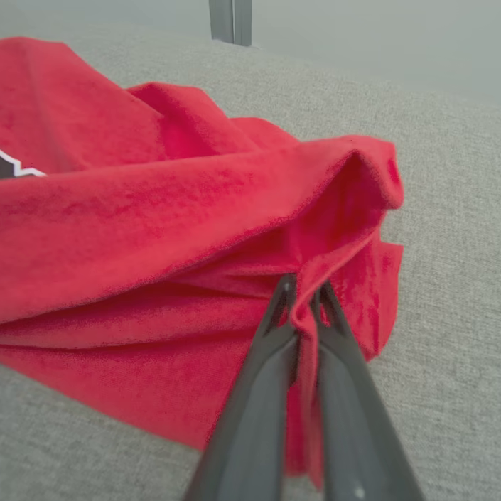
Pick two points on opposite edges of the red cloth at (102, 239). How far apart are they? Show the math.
Real span ≈ 13.5 cm
Edges: (59, 391), (148, 83)
Apparent span = sqrt((148 - 59)^2 + (391 - 83)^2) = 321 px
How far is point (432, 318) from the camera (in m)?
0.147
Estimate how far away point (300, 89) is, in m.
0.259
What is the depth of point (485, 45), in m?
0.519
